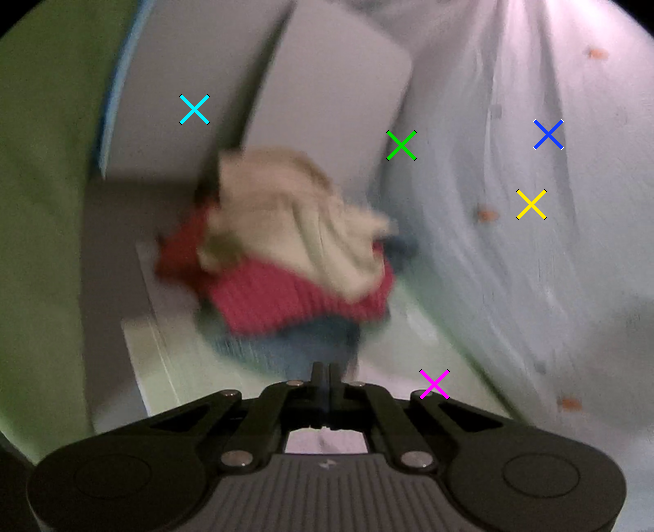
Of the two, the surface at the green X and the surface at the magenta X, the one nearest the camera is the surface at the magenta X.
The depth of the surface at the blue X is 0.44 meters.
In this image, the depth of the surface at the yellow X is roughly 0.53 meters.
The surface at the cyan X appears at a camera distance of 0.51 meters.
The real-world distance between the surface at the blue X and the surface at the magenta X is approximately 0.59 meters.
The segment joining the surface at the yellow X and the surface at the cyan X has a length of 0.76 meters.
